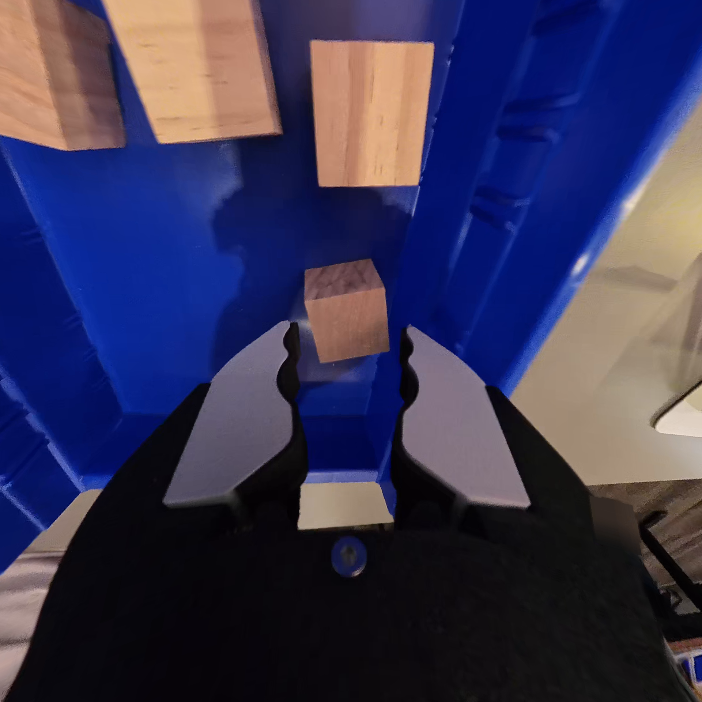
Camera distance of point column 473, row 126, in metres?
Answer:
Close to 0.109m.
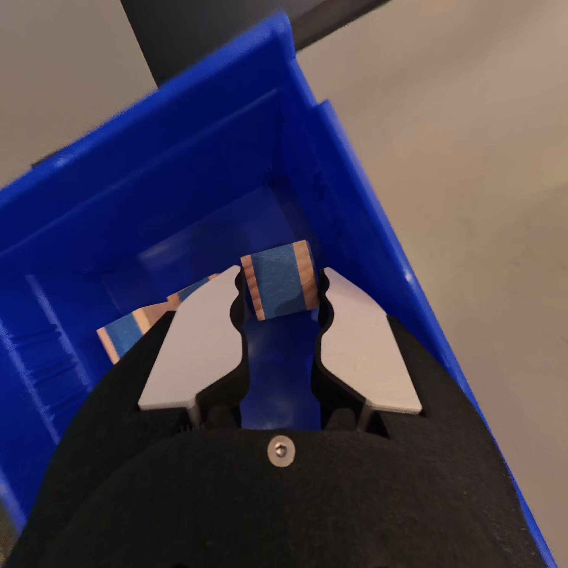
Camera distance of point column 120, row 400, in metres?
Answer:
Close to 0.062m.
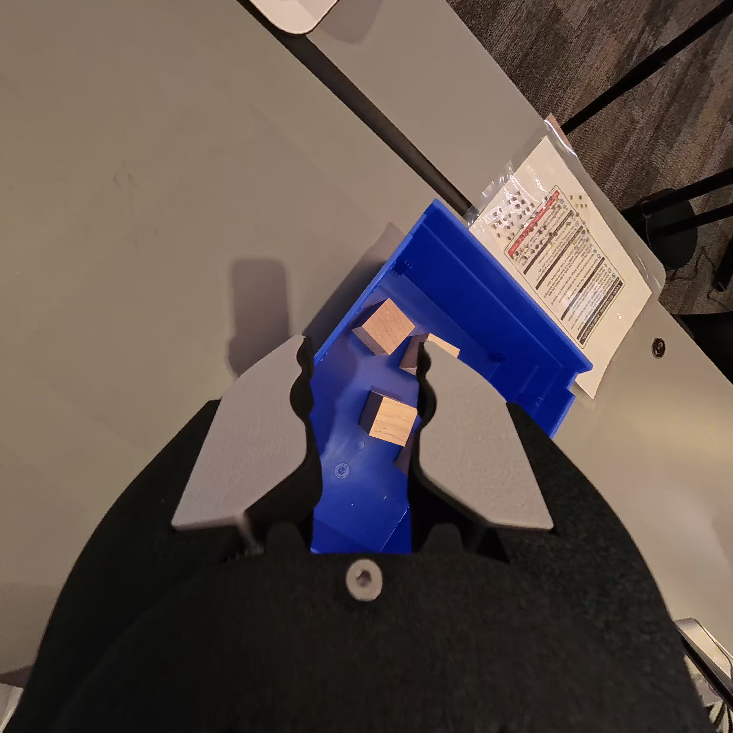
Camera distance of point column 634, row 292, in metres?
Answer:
Close to 0.447m.
